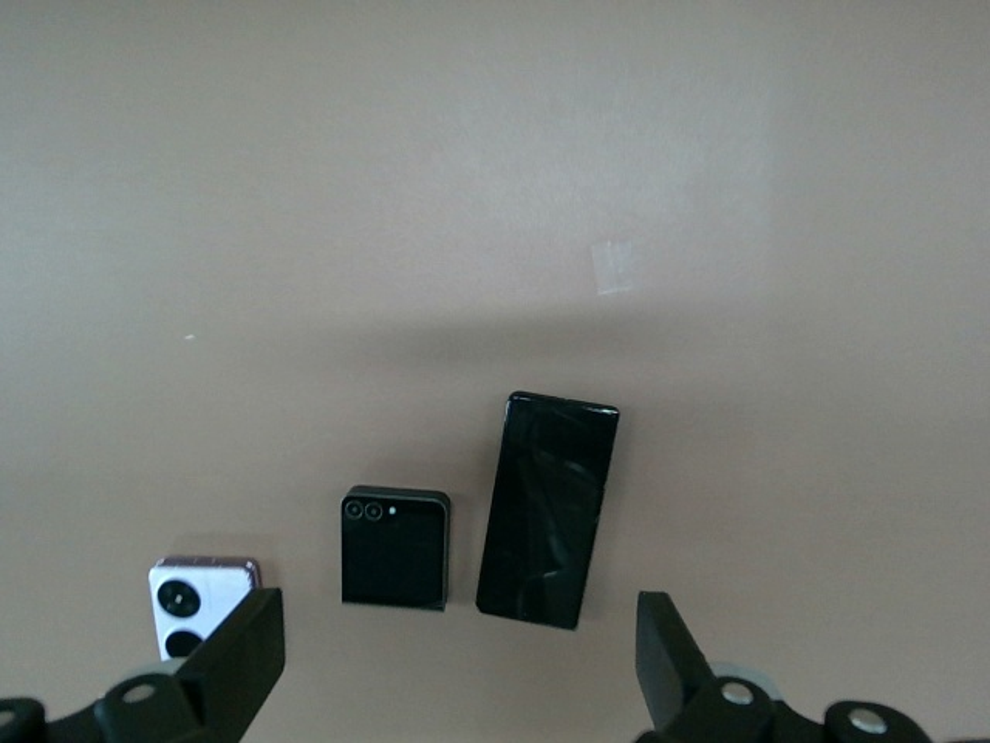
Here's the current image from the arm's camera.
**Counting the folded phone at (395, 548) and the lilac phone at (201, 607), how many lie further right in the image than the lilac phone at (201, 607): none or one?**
one

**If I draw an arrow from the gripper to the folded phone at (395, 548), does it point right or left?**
left

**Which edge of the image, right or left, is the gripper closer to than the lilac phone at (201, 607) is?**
right

